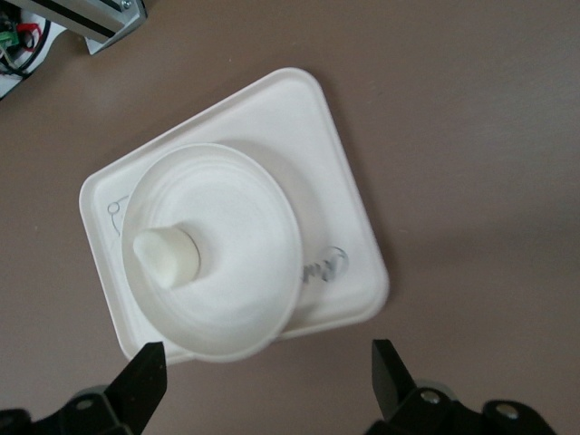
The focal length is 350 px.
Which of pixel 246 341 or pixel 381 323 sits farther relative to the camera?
pixel 246 341

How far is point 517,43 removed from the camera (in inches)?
9.35

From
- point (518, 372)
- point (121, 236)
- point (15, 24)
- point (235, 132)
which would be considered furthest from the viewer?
point (15, 24)

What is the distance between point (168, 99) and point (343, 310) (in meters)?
0.262

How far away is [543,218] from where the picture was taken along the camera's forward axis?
0.239 m

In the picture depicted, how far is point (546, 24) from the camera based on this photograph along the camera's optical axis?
0.758ft

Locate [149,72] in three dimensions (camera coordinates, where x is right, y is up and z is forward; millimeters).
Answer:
(-145, 149, 354)

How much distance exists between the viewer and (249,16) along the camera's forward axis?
309mm

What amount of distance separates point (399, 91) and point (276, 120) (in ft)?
0.335

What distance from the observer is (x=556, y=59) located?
0.230 m

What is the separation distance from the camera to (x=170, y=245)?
0.985 feet

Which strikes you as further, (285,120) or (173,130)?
(173,130)

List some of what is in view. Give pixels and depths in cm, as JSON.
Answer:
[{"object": "bun", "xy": [168, 256], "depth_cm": 29.6}, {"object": "tray", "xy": [335, 181], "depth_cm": 28.7}, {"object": "plate", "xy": [246, 273], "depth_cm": 32.3}]

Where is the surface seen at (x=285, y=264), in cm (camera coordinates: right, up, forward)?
(-0.6, -4.0, 30.8)

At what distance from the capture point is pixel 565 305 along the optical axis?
23.8cm

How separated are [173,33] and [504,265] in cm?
35.6

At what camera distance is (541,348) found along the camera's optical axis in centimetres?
24.5

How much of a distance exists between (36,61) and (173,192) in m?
0.262
